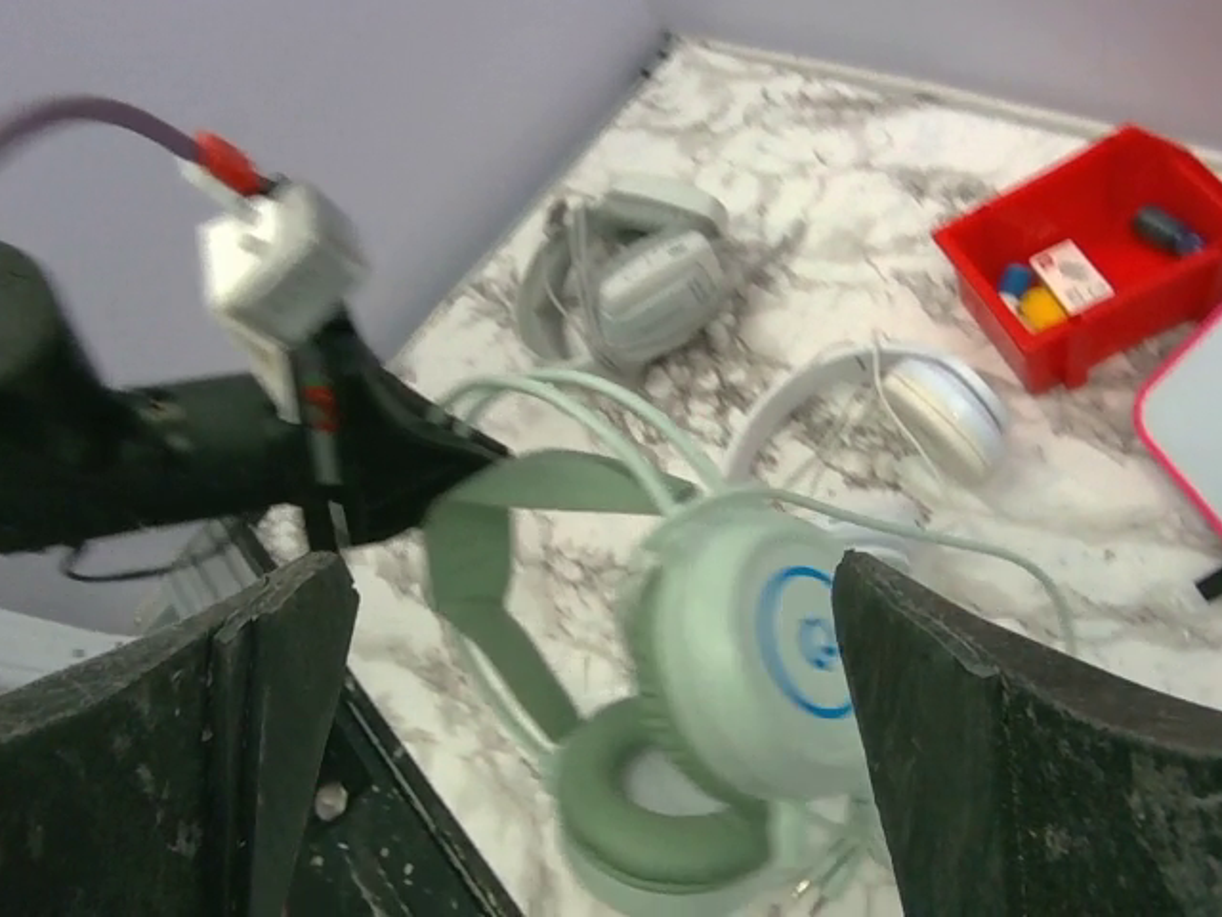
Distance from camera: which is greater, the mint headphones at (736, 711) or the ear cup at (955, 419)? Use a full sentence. Between the mint headphones at (736, 711) and the ear cup at (955, 419), the more distant from the lens is the ear cup.
